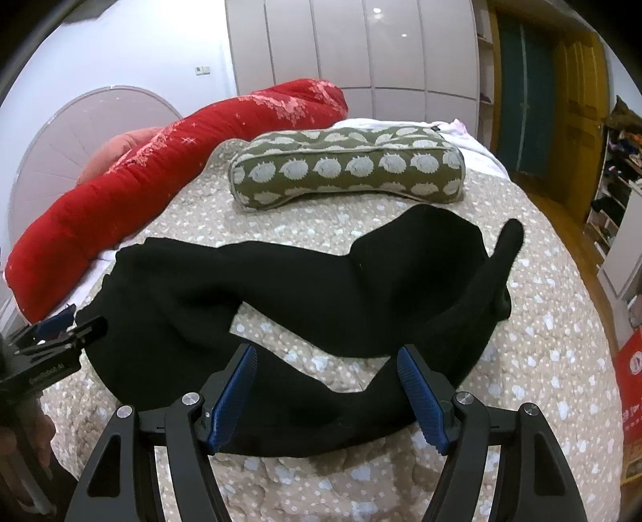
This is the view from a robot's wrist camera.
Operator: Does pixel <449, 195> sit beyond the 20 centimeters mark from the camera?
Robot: Yes.
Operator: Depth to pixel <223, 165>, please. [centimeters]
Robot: 55.1 centimeters.
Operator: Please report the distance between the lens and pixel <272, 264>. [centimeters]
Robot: 24.7 centimeters.
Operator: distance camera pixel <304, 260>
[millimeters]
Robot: 256 millimeters.
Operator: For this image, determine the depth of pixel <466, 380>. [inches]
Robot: 6.4 inches.
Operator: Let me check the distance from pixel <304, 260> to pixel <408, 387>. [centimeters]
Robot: 18.1 centimeters.
